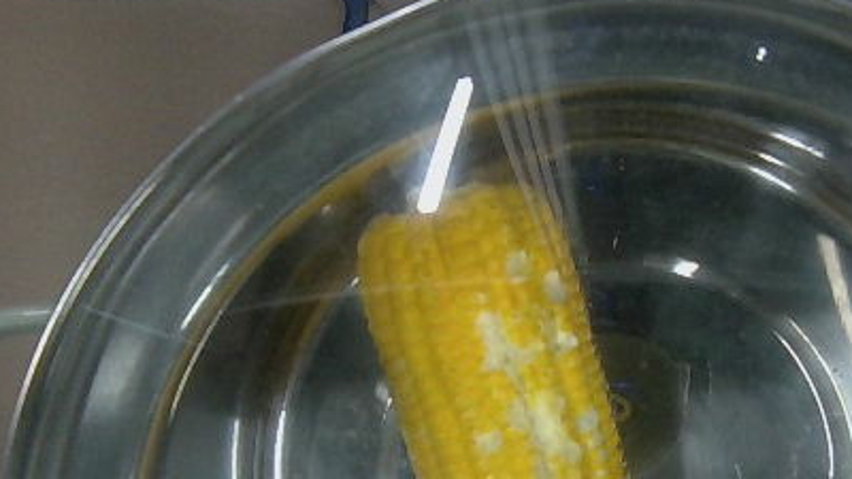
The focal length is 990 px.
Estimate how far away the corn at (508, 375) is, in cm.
23.2
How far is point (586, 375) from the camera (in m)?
0.233
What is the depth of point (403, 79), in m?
0.189
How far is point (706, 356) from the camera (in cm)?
28.4
